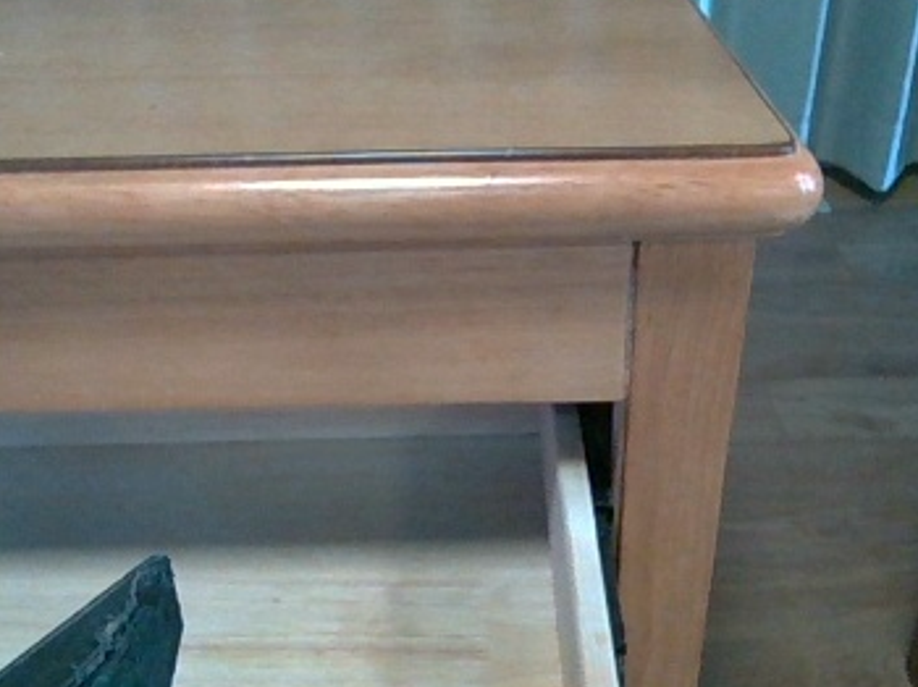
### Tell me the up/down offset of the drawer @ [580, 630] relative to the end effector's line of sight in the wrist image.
16.6 centimetres down

